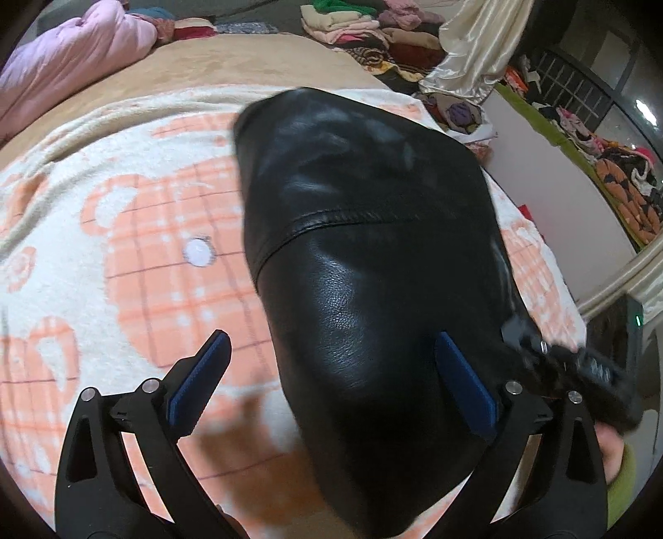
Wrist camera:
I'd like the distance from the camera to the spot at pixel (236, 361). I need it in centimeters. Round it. 16 centimeters.
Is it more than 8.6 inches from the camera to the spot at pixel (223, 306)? No.
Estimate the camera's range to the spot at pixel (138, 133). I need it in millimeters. 250 millimeters.
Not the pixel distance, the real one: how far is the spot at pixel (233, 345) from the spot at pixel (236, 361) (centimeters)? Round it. 1 centimeter.
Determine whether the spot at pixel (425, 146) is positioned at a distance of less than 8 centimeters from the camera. No.
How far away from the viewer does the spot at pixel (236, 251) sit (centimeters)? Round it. 20 centimeters.
